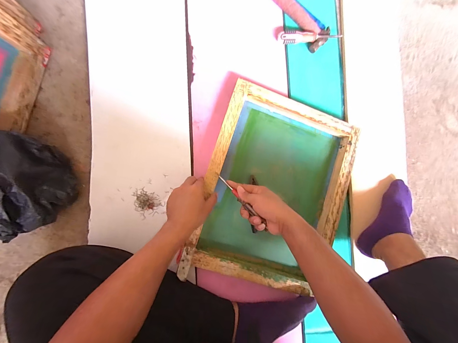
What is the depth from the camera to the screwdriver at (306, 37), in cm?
58.4
